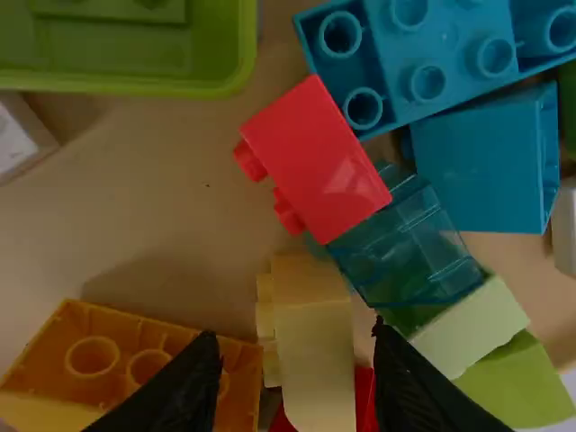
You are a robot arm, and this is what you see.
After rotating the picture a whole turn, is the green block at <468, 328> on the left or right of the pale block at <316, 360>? Right
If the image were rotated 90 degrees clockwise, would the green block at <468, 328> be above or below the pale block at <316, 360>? Below
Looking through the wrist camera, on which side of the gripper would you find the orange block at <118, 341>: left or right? Left
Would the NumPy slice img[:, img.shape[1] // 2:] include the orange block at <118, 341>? No
